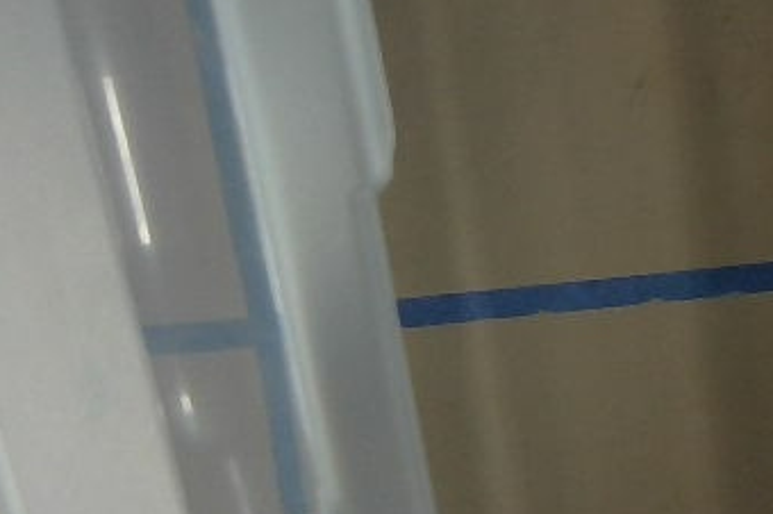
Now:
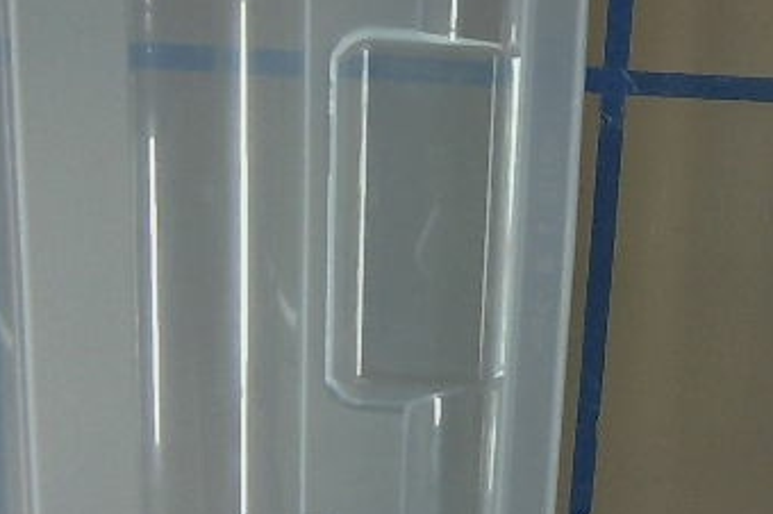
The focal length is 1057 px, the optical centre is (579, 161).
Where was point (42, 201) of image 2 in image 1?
[348, 488]
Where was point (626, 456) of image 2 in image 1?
out of view
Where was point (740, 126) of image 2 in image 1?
out of view
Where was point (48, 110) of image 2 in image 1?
[343, 387]
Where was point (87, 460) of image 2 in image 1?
out of view
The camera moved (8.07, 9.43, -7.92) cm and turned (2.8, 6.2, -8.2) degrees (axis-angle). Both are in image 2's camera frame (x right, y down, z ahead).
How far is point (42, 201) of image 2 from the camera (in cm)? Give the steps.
Match in image 1: (348, 488)
Lens distortion: small
With the camera's turn undone = (348, 488) rotated by (-2.8, -6.2, 8.2) degrees = (169, 510)
Shift in y = 510 - 201 = 309 px
Pixels from centre = 510 - 161 = 349 px
Depth = (focal length × move down - pixels from centre × move ahead) / shift = (1057 × 9.43 - 349 × (-7.92)) / 309 = (9967.51 - (-2764.08)) / 309 = 12731.59 / 309 = 41.2 cm
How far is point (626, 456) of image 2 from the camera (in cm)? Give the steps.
Match in image 1: out of view, so can't triangulate
Depth by eye ≈ 46.2 cm
